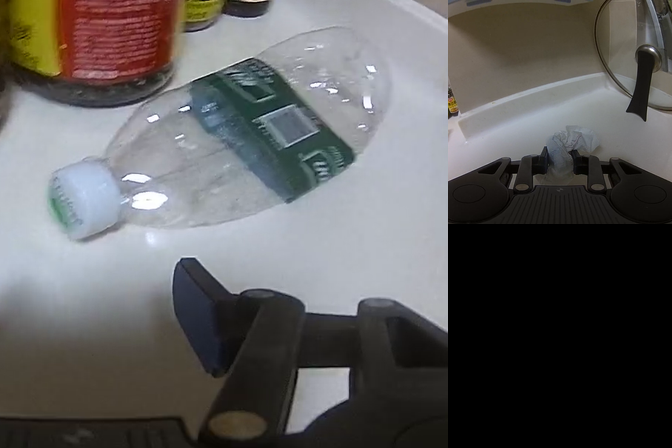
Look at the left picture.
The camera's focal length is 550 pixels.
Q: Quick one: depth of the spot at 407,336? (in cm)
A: 9.6
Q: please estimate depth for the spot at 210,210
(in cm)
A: 27.8
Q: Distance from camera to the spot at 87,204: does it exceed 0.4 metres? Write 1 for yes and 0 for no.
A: 0
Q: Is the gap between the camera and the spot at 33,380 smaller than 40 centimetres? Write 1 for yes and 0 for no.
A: 1
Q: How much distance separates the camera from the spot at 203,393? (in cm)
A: 21.1
